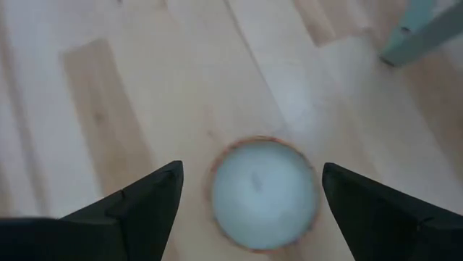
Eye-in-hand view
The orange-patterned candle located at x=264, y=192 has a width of six centimetres.
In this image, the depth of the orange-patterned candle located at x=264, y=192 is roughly thirteen centimetres.
